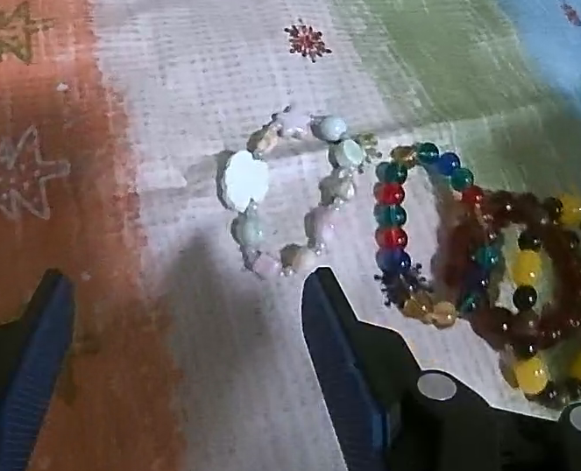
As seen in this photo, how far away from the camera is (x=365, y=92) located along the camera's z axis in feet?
0.758

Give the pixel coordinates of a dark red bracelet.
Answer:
(520, 318)

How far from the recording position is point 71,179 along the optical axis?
18.4 cm

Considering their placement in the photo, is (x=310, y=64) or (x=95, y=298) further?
(x=310, y=64)

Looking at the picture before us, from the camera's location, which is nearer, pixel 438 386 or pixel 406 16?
pixel 438 386

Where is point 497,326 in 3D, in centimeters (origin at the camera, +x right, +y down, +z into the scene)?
(8.1, 3.7, 19.8)

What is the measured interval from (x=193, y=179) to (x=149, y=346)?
64 mm

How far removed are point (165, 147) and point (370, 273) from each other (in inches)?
3.55

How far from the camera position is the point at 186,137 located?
201mm

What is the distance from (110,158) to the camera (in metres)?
0.190

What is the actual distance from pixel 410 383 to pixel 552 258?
0.563 ft

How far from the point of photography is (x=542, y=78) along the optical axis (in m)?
0.265

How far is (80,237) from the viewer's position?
0.582 ft

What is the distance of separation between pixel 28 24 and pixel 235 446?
0.192m

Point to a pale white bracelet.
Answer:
(288, 191)

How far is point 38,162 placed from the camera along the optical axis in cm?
18.3

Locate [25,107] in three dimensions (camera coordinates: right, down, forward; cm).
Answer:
(-10.4, -4.9, 18.9)

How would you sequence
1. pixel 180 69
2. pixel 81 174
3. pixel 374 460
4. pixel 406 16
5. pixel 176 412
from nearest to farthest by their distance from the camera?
1. pixel 374 460
2. pixel 176 412
3. pixel 81 174
4. pixel 180 69
5. pixel 406 16

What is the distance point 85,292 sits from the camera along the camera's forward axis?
170 millimetres

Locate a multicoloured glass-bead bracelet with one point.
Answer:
(415,221)
